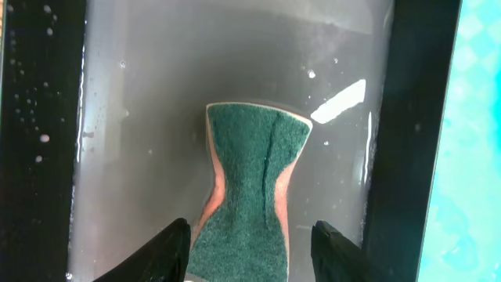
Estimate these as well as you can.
**Question:** Determine the lateral and vertical displacement of the end effector required to align it with the green sponge at (254, 172) in the tool frame. Give it in millimetres.
**Answer:** right 2 millimeters; up 15 millimeters

**Question:** How far must I push the gripper forward so the fingertips line up with the green sponge at (254, 172)? Give it in millimetres.
**Answer:** 17 millimeters

